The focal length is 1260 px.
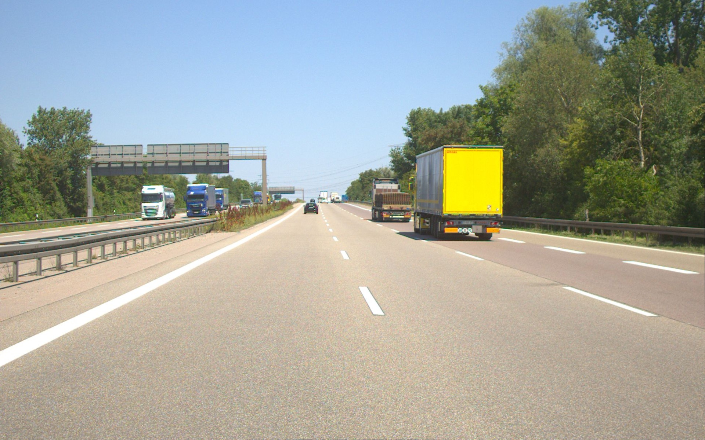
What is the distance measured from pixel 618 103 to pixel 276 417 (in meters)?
60.4

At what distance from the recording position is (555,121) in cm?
7950

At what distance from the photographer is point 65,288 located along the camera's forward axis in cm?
2214

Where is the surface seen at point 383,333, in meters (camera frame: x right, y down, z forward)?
(0.39, 1.39, 14.90)

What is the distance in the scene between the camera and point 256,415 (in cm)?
906

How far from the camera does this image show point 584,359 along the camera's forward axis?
12.6 metres

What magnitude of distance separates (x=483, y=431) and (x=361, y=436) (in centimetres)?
87

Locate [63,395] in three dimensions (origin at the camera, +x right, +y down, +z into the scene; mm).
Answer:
(-2275, 1424, 9995)

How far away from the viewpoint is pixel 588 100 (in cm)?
7901

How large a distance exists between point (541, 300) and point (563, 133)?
198 feet

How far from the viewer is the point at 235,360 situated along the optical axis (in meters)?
12.2

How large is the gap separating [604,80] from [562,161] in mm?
6118

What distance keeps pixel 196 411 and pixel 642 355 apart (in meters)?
5.52

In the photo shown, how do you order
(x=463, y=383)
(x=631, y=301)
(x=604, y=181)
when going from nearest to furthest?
(x=463, y=383), (x=631, y=301), (x=604, y=181)

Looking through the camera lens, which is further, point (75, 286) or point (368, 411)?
point (75, 286)

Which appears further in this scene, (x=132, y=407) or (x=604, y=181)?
(x=604, y=181)

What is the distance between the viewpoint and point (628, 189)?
62.5 metres

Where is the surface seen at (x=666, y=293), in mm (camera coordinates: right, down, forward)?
(5569, 1363, 22135)

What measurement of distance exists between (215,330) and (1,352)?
9.71 feet

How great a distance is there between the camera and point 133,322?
16.1m

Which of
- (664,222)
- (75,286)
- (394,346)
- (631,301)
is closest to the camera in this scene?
(394,346)

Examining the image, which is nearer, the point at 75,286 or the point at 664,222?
the point at 75,286

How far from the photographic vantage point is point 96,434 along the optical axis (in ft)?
27.1
